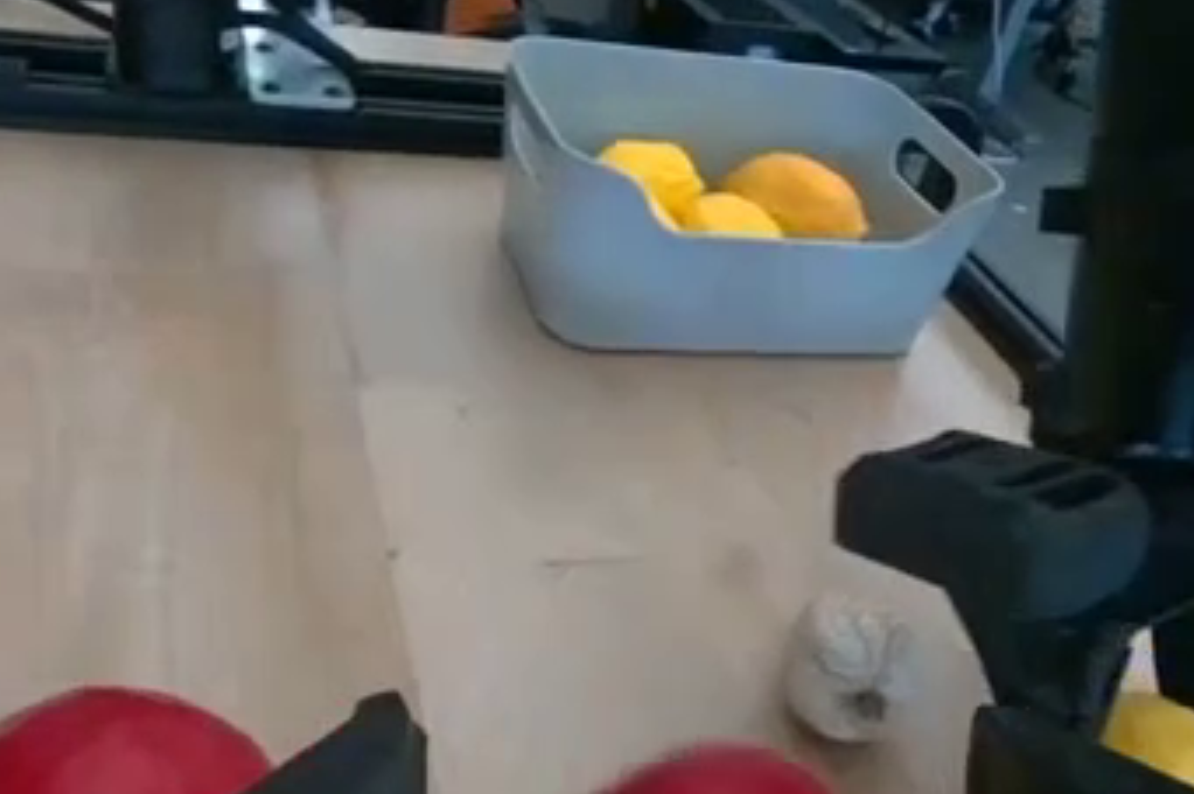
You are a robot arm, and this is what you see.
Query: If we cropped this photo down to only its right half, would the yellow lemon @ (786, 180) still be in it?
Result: Yes.
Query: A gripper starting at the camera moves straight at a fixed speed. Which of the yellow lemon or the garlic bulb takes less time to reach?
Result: The garlic bulb.
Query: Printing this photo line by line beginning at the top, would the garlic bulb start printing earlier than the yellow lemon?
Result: No.
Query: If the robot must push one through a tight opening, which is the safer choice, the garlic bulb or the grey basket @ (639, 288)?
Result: The garlic bulb.
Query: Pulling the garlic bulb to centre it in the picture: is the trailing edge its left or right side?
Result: Right.
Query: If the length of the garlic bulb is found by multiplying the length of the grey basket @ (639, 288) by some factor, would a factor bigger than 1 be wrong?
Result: Yes.
